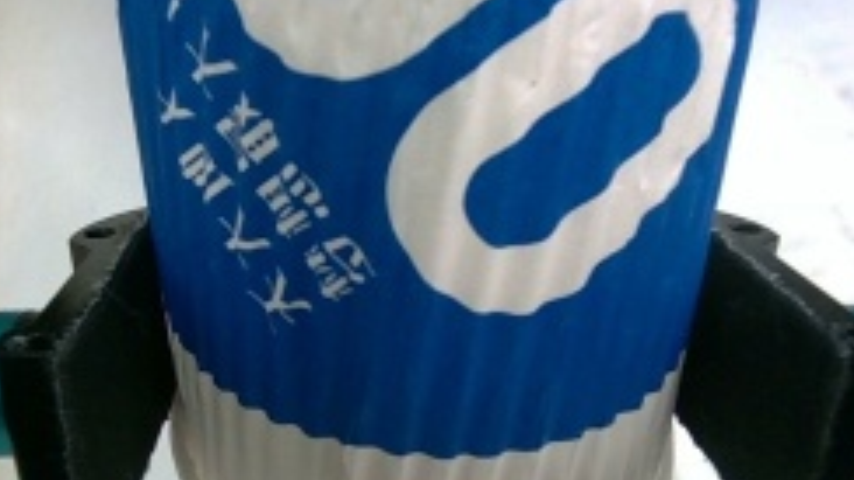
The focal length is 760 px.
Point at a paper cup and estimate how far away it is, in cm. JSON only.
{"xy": [439, 57], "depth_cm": 6.2}
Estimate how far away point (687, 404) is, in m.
0.106
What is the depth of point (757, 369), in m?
0.089
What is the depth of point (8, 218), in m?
0.210
